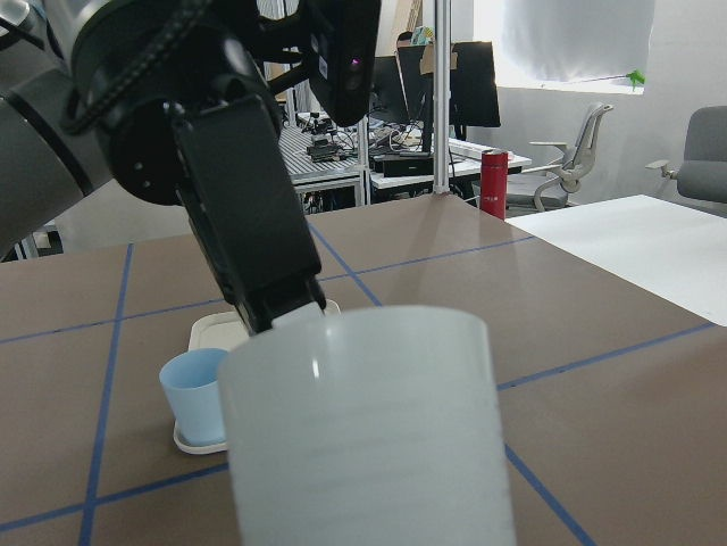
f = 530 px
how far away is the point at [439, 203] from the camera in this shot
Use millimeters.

1347 mm

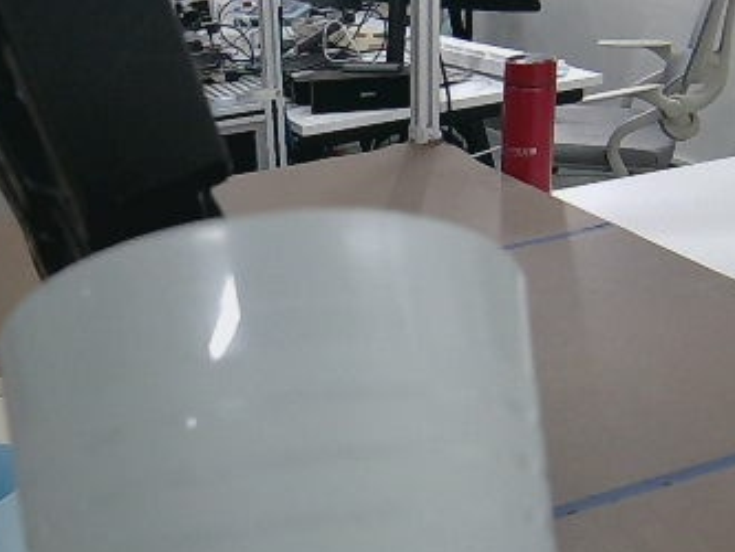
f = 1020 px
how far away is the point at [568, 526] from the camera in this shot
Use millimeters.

626 mm

